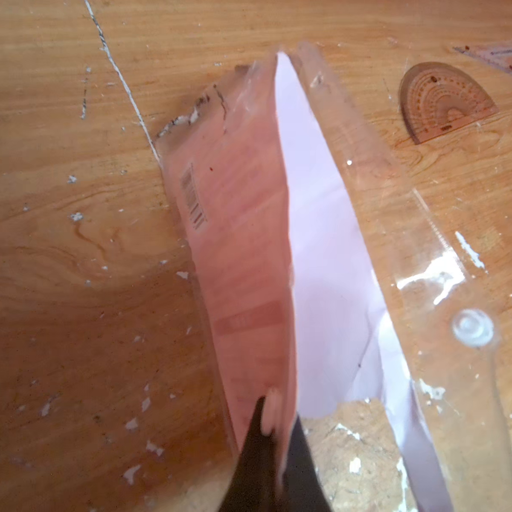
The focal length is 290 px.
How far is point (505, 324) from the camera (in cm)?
18.3
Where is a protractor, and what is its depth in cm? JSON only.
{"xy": [443, 103], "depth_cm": 22.3}
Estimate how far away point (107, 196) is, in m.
0.141
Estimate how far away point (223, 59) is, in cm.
18.0
